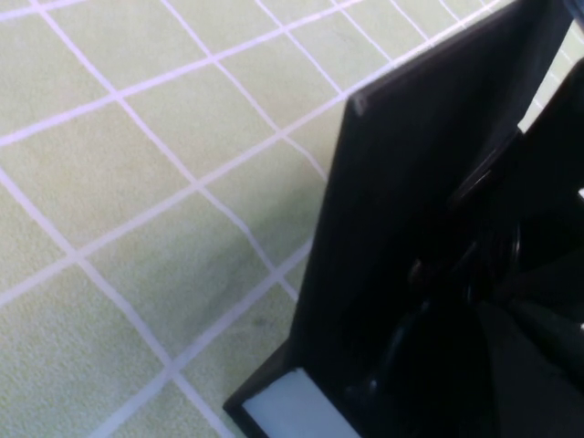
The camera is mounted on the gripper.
**Question:** Between pixel [198, 92] and pixel [42, 98], how far is it in m?
**Answer:** roughly 0.053 m

**Question:** I'd like to know the distance between pixel [95, 397] and pixel [399, 43]. [m]
**Answer:** roughly 0.227 m

**Question:** Camera-to-pixel [42, 98] range in m?
**Answer:** roughly 0.165 m

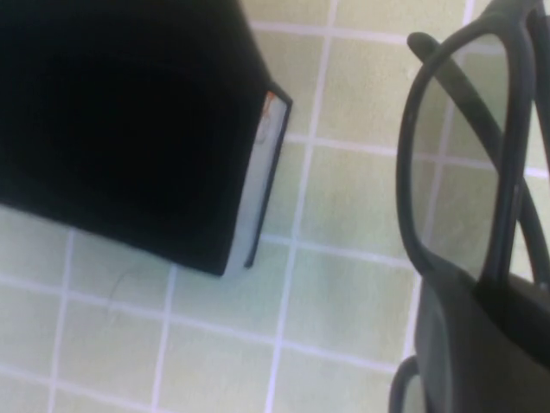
**Question:** Between pixel [400, 77] and pixel [433, 229], how far is it in m?
**Answer:** roughly 0.061 m

**Question:** I'd like to know the distance between pixel [344, 274] and pixel [320, 107]. [m]
**Answer:** roughly 0.068 m

**Question:** Camera-to-pixel [433, 229] range in m?
**Answer:** roughly 0.196 m

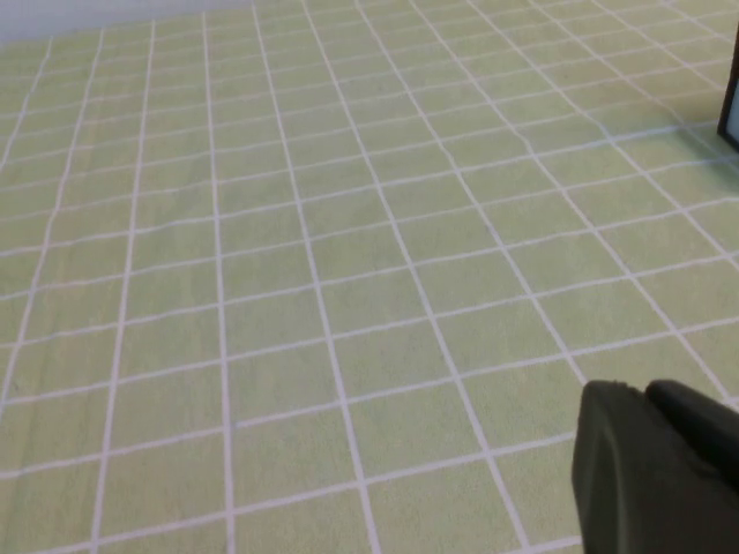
**Question:** Between pixel [291, 115] and pixel [240, 204], how far is it in m?
**Answer:** roughly 0.116 m

**Question:** I'd like to know the distance between pixel [568, 102] and pixel [657, 471]. [m]
**Answer:** roughly 0.431 m

**Question:** Camera-to-pixel [509, 76] range in m?
**Answer:** roughly 0.518 m

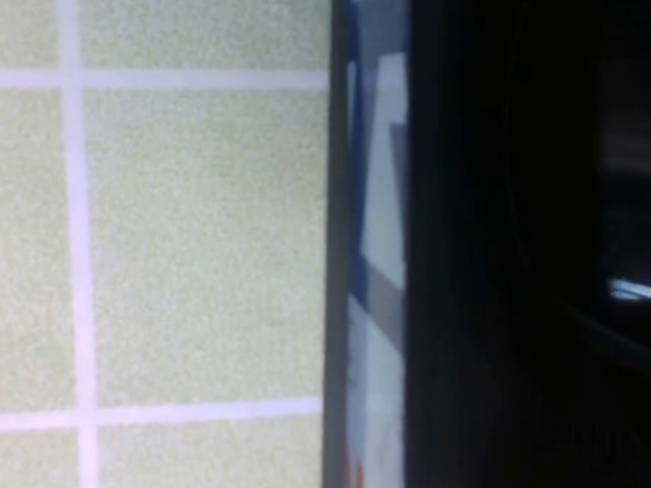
**Question:** Between pixel [35, 210] and pixel [210, 443], how far is it in m?
**Answer:** roughly 0.042 m

**Question:** I'd like to know the distance between pixel [226, 23] and pixel [247, 312]. [m]
**Answer:** roughly 0.041 m

**Question:** Camera-to-pixel [226, 23] range in m?
**Answer:** roughly 0.122 m

